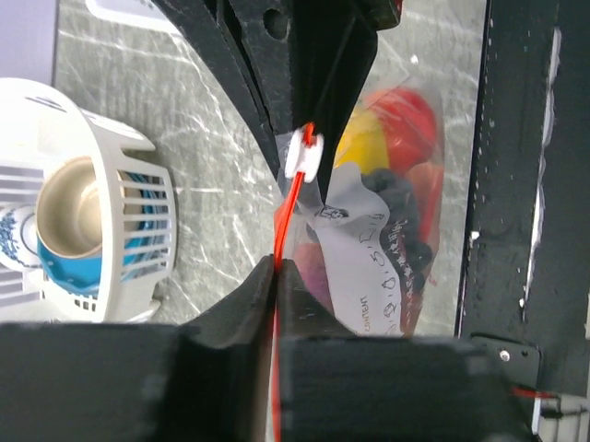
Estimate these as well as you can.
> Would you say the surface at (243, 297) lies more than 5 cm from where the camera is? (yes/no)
yes
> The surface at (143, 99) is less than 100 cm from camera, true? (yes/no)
yes
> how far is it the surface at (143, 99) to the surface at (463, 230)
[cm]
52.2
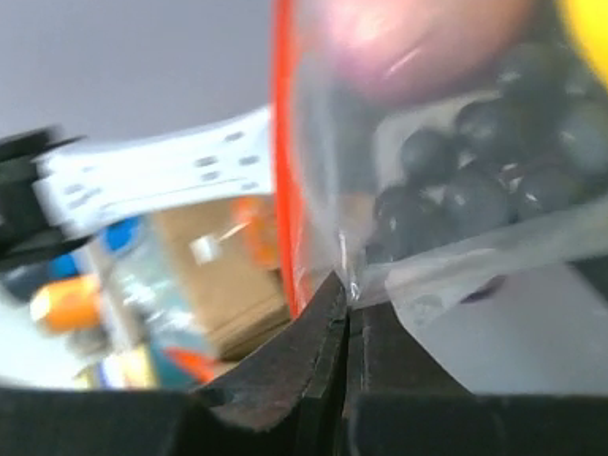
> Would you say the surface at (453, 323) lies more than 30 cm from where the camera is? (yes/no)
yes
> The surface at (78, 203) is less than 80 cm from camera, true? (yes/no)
yes
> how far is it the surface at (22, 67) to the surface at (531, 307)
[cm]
51.0
